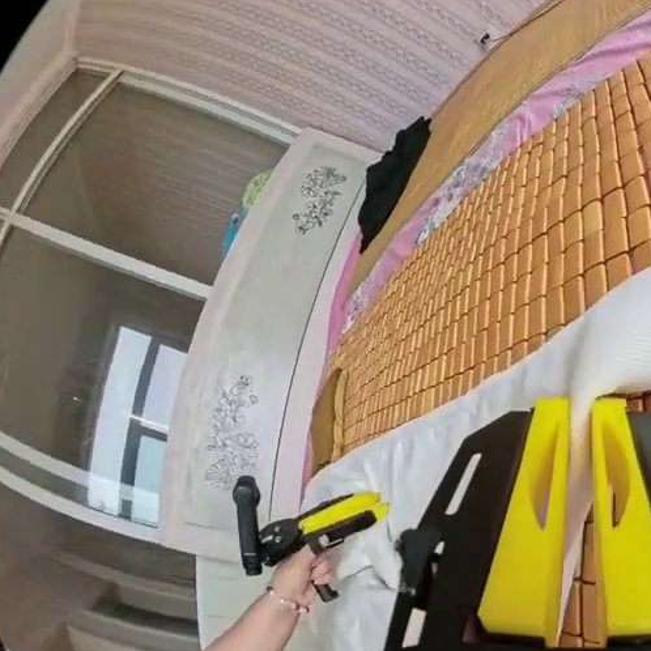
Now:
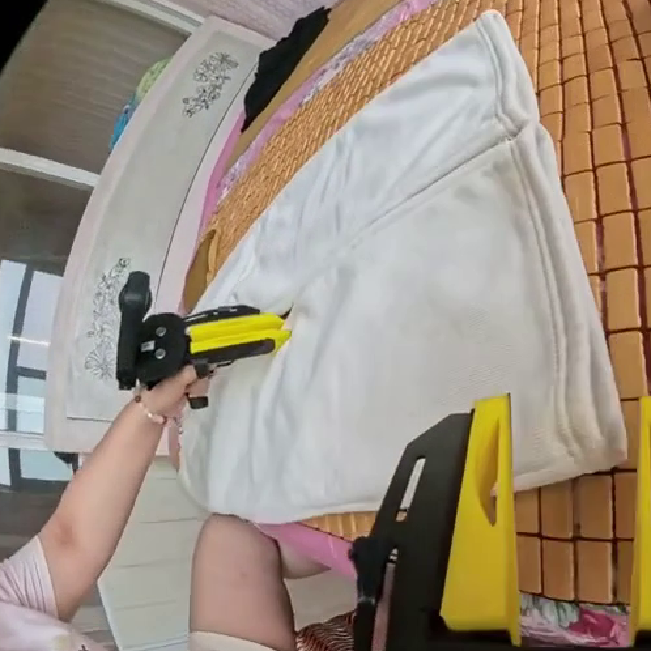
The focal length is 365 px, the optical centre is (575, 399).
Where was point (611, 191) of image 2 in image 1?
out of view
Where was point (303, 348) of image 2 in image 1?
out of view
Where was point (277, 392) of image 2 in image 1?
out of view
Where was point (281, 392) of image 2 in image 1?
out of view
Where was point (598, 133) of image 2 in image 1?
out of view
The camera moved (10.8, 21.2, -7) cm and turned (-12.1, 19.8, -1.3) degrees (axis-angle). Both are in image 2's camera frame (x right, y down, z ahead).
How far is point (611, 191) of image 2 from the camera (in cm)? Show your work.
In image 1: out of view, so can't triangulate
Depth ≈ 21.2 cm
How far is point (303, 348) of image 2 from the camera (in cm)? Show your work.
In image 1: out of view, so can't triangulate
Depth ≈ 31.8 cm
